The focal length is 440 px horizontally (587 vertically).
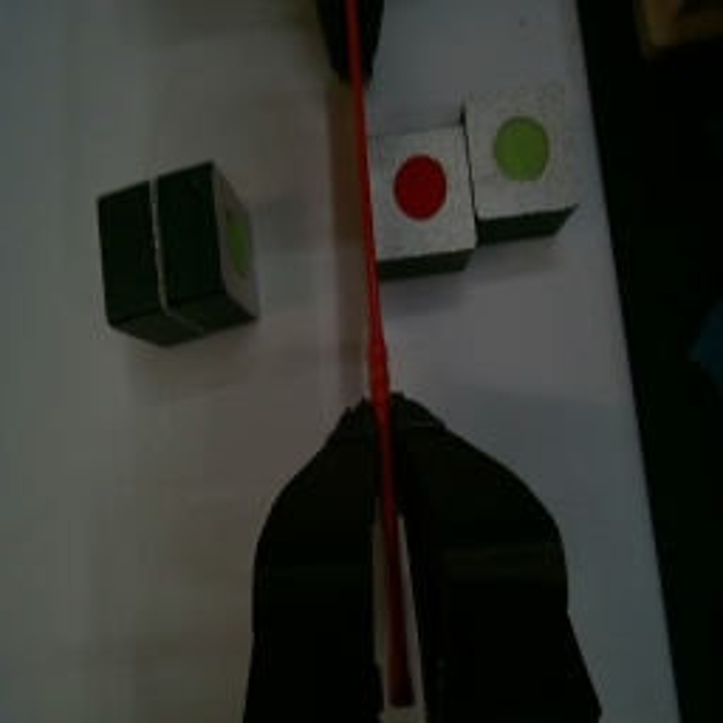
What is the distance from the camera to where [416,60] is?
188 mm

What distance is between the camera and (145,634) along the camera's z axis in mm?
174

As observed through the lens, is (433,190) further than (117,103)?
No

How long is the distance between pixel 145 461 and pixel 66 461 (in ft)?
0.115

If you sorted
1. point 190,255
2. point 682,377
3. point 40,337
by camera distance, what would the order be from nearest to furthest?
point 190,255 → point 682,377 → point 40,337

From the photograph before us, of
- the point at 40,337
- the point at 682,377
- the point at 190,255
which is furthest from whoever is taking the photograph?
the point at 40,337

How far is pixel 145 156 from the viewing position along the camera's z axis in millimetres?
194

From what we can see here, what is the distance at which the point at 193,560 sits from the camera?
0.175 m

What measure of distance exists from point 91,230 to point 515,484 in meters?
0.194

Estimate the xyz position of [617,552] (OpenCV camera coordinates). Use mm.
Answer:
(94, 53, 163)

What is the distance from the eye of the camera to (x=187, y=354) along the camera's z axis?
183mm

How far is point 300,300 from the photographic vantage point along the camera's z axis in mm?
182

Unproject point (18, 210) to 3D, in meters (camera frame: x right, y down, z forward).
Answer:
(-0.155, -0.051, 0.196)

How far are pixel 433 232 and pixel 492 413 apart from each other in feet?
0.188

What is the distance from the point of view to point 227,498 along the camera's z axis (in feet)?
0.578

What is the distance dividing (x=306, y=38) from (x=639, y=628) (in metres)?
0.222

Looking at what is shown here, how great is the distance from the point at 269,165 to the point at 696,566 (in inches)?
7.98

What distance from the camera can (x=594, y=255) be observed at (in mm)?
174

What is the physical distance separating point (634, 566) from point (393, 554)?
0.108 meters

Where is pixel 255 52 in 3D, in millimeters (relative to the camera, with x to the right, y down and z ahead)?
(-48, -103, 194)

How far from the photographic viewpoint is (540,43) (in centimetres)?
18.4

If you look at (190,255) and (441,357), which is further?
(441,357)
